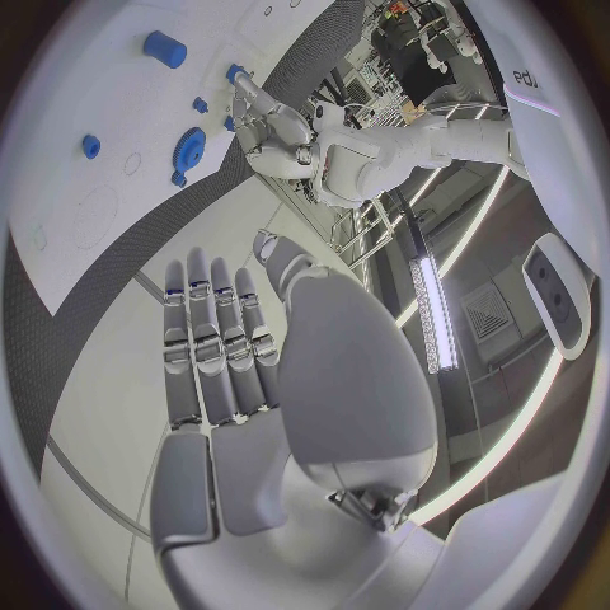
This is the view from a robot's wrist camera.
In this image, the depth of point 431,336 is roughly 536 millimeters.
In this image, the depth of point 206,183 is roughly 369 millimeters.
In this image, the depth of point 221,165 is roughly 373 millimeters.
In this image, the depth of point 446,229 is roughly 2424 millimeters.
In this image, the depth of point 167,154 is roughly 166 millimeters.
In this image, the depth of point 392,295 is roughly 2847 millimeters.
